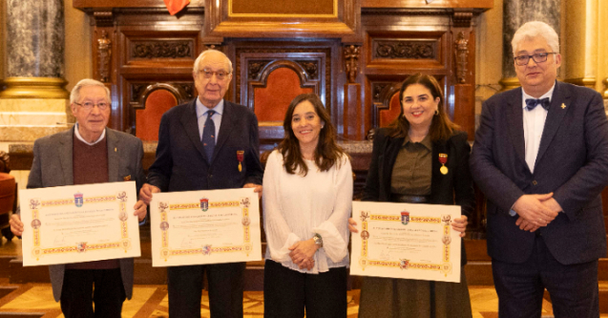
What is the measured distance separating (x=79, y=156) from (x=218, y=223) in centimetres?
62

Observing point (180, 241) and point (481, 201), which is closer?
point (180, 241)

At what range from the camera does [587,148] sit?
3.11m

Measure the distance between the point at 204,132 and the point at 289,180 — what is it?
49cm

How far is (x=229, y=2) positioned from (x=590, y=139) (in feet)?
15.6

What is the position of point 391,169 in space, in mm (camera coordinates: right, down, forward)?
(351, 42, 3176)

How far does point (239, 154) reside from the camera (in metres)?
3.43

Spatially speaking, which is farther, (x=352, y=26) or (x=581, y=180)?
(x=352, y=26)

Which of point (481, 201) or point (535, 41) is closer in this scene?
point (535, 41)

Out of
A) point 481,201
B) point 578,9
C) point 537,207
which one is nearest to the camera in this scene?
point 537,207

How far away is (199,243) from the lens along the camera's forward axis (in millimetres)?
3251

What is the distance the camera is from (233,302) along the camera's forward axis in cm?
340

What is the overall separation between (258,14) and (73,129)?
428 cm

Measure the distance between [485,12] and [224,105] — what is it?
17.0 feet

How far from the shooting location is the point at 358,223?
3099 millimetres

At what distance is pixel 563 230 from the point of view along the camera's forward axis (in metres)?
3.04

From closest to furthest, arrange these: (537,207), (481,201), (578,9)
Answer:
1. (537,207)
2. (481,201)
3. (578,9)

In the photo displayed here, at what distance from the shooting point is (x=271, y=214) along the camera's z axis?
10.5 ft

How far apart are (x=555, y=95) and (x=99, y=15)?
17.3ft

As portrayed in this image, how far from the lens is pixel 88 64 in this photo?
7977 mm

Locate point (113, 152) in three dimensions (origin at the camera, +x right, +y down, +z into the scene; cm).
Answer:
(-76, -3, 318)

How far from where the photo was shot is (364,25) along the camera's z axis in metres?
7.50

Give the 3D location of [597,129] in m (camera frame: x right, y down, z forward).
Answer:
(1.13, -0.11, 3.08)
